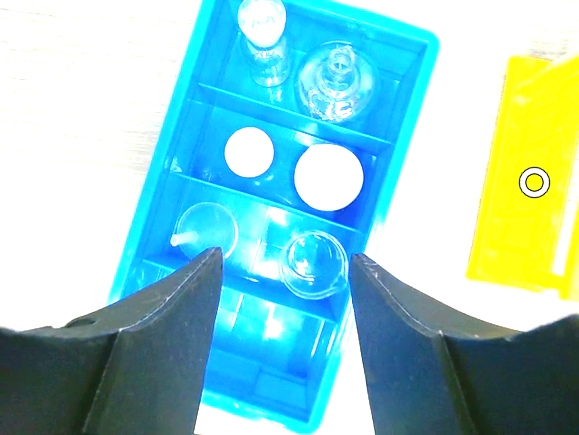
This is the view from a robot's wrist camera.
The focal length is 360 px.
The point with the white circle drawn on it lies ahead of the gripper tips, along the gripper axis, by 140 mm.
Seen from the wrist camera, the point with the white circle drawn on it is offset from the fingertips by 215 mm right.
